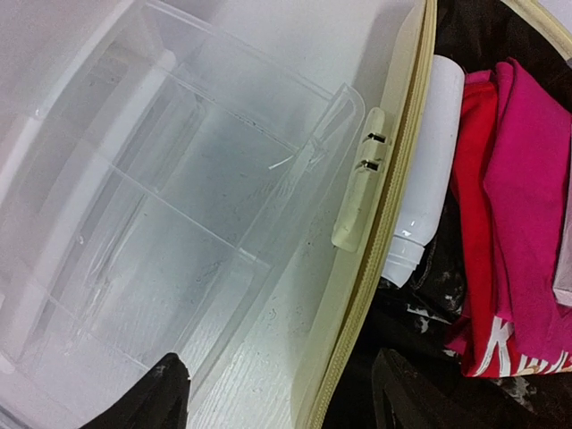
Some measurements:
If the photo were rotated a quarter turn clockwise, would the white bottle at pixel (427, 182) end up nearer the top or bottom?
bottom
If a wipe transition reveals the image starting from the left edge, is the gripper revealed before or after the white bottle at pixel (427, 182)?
before
